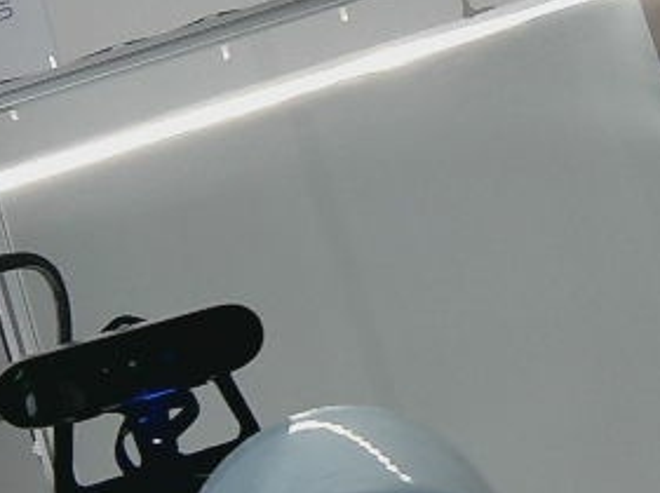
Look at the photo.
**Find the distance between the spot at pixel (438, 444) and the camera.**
20.8 cm

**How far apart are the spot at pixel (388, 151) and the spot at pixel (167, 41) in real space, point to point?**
122.7 cm

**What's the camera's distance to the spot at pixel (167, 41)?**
148.4 cm

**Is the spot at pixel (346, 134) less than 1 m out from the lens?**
no

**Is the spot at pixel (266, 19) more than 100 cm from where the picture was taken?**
yes

